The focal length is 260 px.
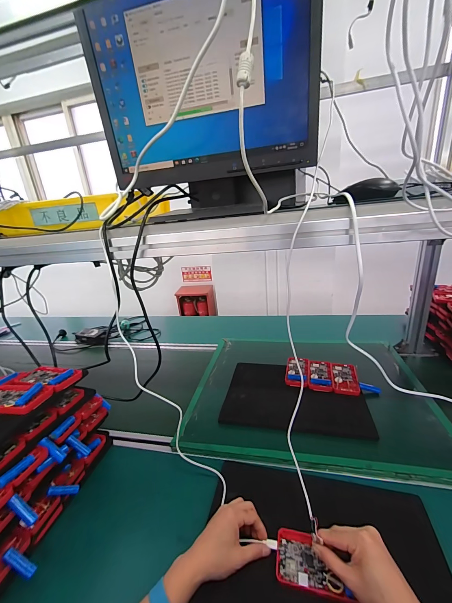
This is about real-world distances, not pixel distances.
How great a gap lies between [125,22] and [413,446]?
93.2 centimetres

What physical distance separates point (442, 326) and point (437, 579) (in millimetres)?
725

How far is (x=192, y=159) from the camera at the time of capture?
1.505 feet

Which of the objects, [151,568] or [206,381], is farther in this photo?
[206,381]

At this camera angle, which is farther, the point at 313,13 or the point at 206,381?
the point at 206,381

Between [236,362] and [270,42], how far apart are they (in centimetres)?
73.7

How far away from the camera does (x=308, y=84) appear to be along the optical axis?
380mm

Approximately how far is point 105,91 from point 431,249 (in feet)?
2.846

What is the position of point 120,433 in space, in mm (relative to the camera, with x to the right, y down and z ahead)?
(-255, 321, 620)

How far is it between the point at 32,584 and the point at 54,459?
0.155m

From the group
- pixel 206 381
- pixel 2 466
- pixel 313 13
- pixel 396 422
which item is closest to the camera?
pixel 313 13

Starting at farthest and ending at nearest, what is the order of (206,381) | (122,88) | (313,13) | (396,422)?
(206,381), (396,422), (122,88), (313,13)

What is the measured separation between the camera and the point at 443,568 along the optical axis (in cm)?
35.2

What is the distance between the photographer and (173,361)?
96.4 cm

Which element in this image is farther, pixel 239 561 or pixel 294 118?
pixel 294 118

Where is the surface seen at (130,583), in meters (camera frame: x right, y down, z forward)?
(-0.142, 0.417, 0.379)

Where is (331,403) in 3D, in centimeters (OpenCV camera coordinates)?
(26.1, 25.1, 63.3)

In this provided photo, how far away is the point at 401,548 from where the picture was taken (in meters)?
0.381

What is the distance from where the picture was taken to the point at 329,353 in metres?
0.834

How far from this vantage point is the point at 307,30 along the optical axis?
1.167ft

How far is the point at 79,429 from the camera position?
1.715 feet

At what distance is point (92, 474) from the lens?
21.09 inches

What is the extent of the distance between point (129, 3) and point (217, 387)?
780mm
